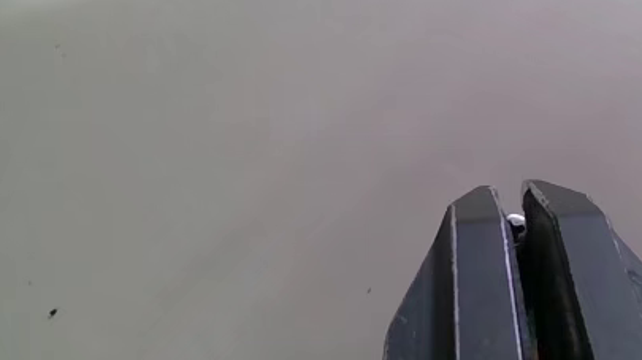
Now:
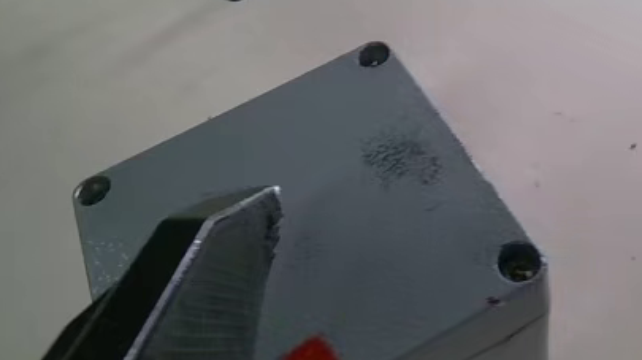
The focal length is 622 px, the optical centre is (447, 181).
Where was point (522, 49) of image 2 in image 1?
out of view
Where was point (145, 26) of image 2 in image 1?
out of view
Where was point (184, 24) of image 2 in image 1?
out of view
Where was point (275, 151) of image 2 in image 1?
out of view
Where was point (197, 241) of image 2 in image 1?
on the gripper
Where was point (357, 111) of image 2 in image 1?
out of view
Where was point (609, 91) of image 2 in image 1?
[24, 206]
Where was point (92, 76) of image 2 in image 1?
out of view
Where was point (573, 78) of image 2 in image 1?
out of view
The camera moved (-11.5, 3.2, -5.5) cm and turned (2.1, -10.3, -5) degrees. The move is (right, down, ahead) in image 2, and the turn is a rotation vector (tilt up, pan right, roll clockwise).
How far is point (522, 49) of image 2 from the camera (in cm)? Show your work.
In image 1: out of view, so can't triangulate
Estimated depth ≈ 21.3 cm
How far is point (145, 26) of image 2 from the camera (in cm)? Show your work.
In image 1: out of view, so can't triangulate
Estimated depth ≈ 25.6 cm
